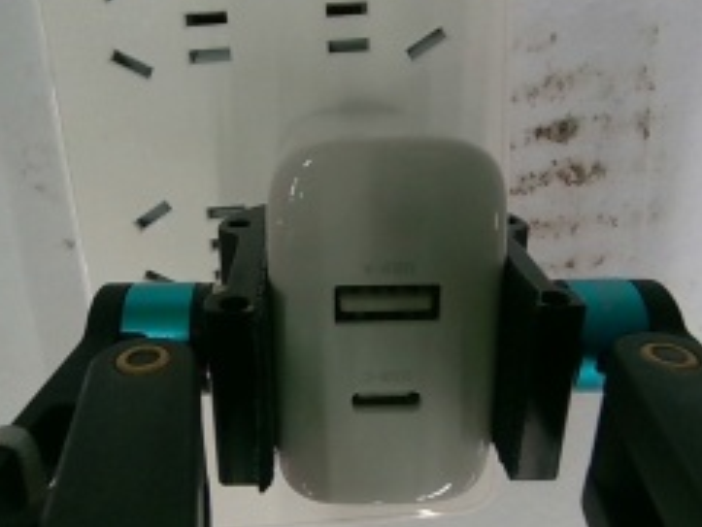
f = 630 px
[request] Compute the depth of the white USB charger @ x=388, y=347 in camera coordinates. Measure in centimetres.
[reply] 9.1 cm.
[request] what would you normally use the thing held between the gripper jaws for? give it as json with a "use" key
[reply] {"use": "charging devices"}
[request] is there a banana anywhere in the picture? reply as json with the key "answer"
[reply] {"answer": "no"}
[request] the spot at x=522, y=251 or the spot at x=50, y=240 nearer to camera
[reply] The spot at x=522, y=251.
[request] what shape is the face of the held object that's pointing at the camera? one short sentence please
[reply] it's a rectangle with rounded corners.
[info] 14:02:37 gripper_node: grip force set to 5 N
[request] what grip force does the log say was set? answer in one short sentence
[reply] the grip force was set to 5 N.
